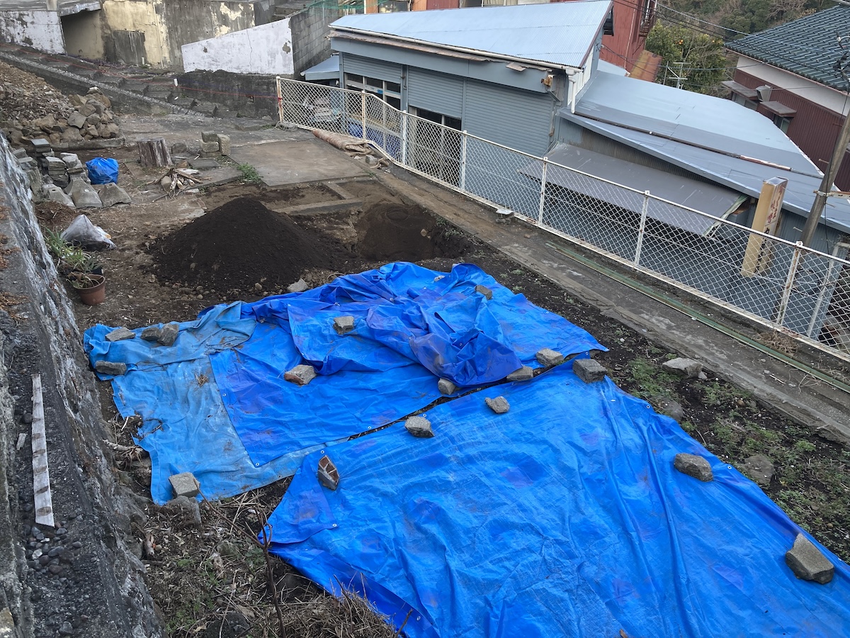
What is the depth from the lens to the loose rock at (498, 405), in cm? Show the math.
Edge pixels: (486, 404), (509, 404)
Real size parallel to the image plane ≈ 20.7 cm
Apparent size = 509 - 486 = 23 px
Focal length ≈ 620 px
Depth = focal length · real size / apparent size = 620 · 20.7 / 23 = 558.0 cm
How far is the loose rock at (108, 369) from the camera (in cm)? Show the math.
Edge pixels: (94, 366), (126, 370)
Real size parallel to the image plane ≈ 30.9 cm
Apparent size = √((126 - 94)² + (370 - 366)²) = 32 px
Depth = focal length · real size / apparent size = 620 · 30.9 / 32 = 598.7 cm
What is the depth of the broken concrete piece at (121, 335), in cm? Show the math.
Edge pixels: (105, 337), (134, 332)
Real size parallel to the image plane ≈ 30.5 cm
Apparent size = √((134 - 105)² + (337 - 332)²) = 29 px
Depth = focal length · real size / apparent size = 620 · 30.5 / 29 = 652.1 cm
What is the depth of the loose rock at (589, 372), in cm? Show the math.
Edge pixels: (573, 370), (606, 370)
Real size parallel to the image plane ≈ 32.5 cm
Apparent size = 606 - 573 = 33 px
Depth = focal length · real size / apparent size = 620 · 32.5 / 33 = 610.6 cm
